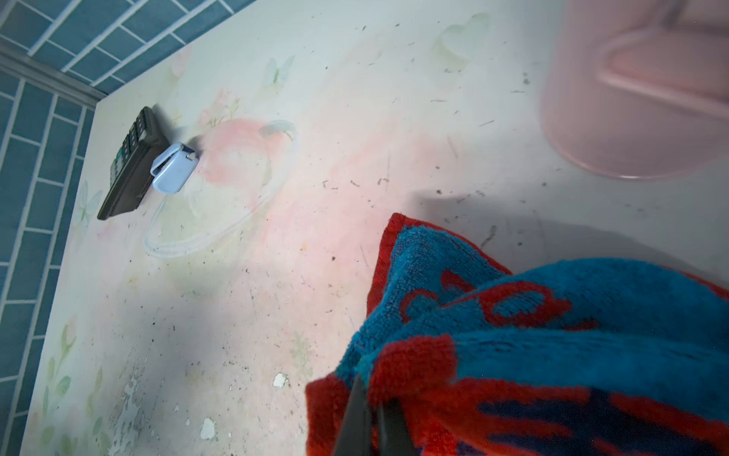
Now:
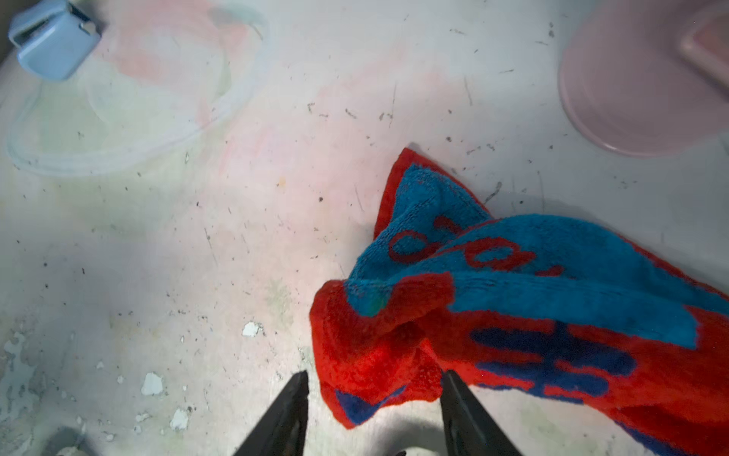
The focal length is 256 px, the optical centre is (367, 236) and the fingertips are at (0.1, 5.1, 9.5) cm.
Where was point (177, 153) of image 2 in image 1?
[235, 232]
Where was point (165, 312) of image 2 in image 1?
[220, 362]
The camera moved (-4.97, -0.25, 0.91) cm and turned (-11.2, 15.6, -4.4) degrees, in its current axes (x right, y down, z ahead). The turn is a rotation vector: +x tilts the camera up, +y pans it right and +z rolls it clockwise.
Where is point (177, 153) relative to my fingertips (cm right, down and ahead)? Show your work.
Same point in image 1: (235, 232)
Lens distortion: small
With the camera's turn undone = (235, 232) rotated by (11.2, -15.6, 4.4) degrees = (126, 158)
Disparity in x = 126 - 177 = -51 px
Pixels from centre = 126 - 367 = -241 px
Depth = (focal length × move right - pixels from centre × move ahead) / disparity = (256 × (-4.97) - (-241) × 0.91) / (-51) = (-1272.32 - (-219.31)) / (-51) = -1053.01 / (-51) = 20.6 cm
Right of the camera ≈ -15.4 cm
Down from the camera ≈ -6.2 cm
Offset = (right, down, depth) - fingertips = (-15.4, -6.2, 20.6) - (0.1, 5.1, 9.5) = (-15.5, -11.3, 11.1) cm
Would the fingertips close on that exact spot? no
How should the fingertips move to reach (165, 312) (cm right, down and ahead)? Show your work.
Same point in image 1: (220, 362)
Lens distortion: small
With the camera's turn undone = (220, 362) rotated by (11.2, -15.6, 4.4) degrees = (115, 309)
Disparity in x = 115 - 165 = -50 px
Pixels from centre = 115 - 367 = -252 px
Depth = (focal length × move right - pixels from centre × move ahead) / disparity = (256 × (-4.97) - (-252) × 0.91) / (-50) = (-1272.32 - (-229.32)) / (-50) = -1043 / (-50) = 20.9 cm
Right of the camera ≈ -16.6 cm
Down from the camera ≈ 5.7 cm
Offset = (right, down, depth) - fingertips = (-16.6, 5.7, 20.9) - (0.1, 5.1, 9.5) = (-16.7, 0.6, 11.4) cm
Would the fingertips close on that exact spot? no
